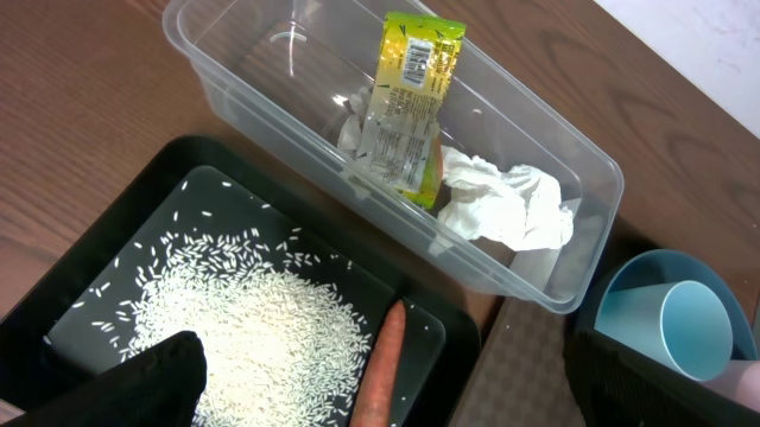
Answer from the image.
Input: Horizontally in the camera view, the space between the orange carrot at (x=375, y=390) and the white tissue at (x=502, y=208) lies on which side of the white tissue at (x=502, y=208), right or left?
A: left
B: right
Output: A: left
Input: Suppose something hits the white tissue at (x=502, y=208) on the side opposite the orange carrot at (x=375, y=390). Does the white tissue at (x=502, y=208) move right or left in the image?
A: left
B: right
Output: A: left
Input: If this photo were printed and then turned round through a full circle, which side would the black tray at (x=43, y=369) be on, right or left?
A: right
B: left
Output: B: left
